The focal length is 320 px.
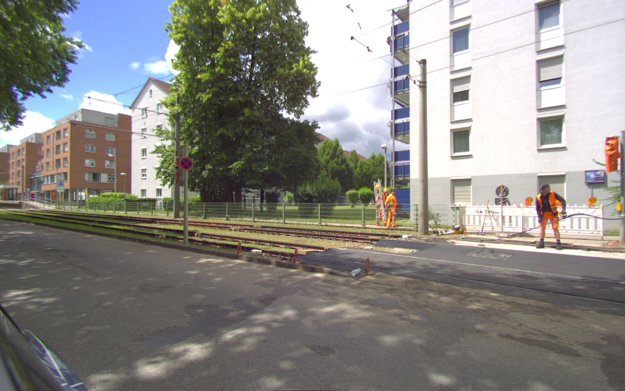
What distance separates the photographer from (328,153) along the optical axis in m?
61.6

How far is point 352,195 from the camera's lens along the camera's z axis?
37.5 m

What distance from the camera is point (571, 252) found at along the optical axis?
26.3ft

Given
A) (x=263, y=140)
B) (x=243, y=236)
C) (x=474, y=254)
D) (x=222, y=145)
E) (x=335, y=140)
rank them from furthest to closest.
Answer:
1. (x=335, y=140)
2. (x=222, y=145)
3. (x=263, y=140)
4. (x=243, y=236)
5. (x=474, y=254)

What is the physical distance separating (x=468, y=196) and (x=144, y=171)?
137ft

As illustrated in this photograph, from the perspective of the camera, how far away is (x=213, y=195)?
102 feet

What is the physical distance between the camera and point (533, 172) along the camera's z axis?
1580 centimetres

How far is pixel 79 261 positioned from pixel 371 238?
8377 millimetres

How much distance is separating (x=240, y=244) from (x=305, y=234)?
2815mm

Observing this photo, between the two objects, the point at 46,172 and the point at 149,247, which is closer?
the point at 149,247

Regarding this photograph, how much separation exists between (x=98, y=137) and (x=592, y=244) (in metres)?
75.9

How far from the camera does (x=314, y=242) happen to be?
37.7ft

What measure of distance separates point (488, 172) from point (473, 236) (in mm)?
7358

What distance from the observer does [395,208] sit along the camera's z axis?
1416 centimetres

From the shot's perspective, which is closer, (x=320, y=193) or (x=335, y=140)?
(x=320, y=193)

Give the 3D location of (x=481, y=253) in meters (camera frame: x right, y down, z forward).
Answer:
(4.31, 1.43, 8.02)

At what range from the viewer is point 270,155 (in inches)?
980

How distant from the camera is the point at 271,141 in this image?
2348 cm

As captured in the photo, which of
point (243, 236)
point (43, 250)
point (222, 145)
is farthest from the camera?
point (222, 145)

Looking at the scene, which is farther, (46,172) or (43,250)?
(46,172)

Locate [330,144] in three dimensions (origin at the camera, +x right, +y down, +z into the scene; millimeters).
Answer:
(4465, -9374, 62226)

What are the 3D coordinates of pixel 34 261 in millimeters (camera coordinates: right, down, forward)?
(-6285, 1497, 7459)

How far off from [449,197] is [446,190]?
15.4 inches
